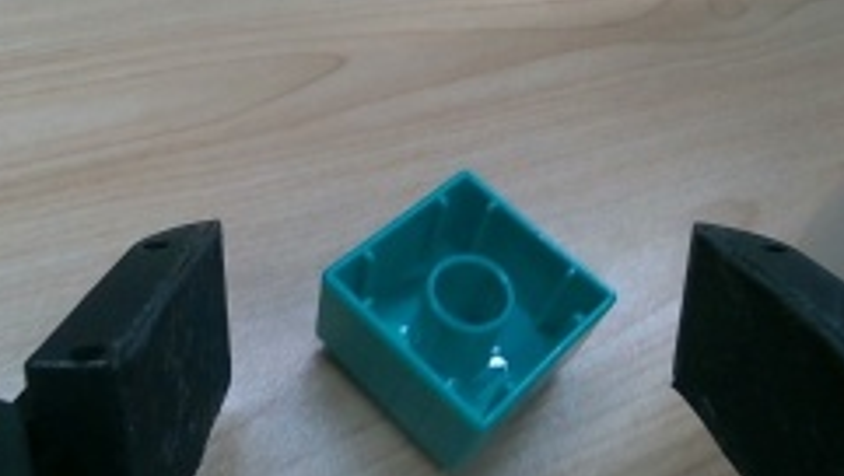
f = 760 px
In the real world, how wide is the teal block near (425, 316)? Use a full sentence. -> For the teal block near (425, 316), the width is 3.6 cm.
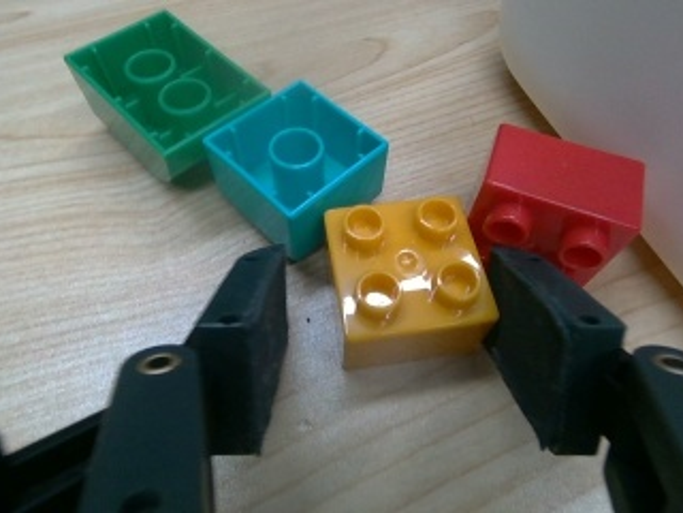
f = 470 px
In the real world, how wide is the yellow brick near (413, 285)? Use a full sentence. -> For the yellow brick near (413, 285), the width is 2.9 cm.
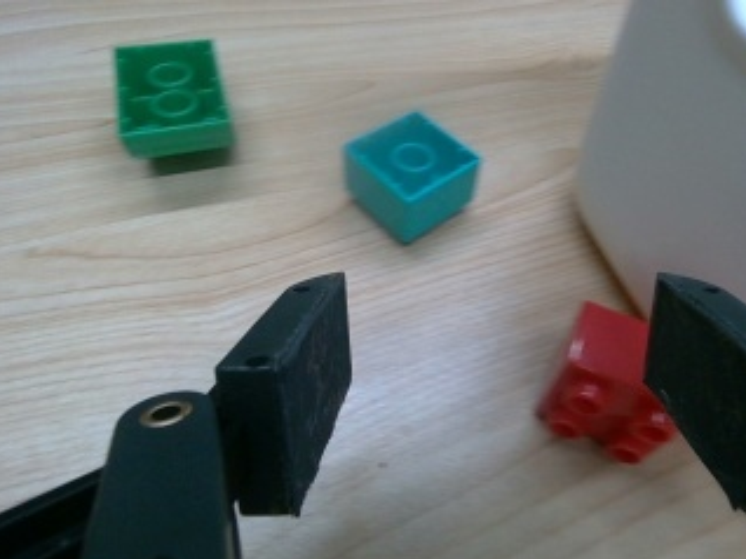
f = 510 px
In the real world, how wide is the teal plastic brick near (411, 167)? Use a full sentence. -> For the teal plastic brick near (411, 167), the width is 3.7 cm.
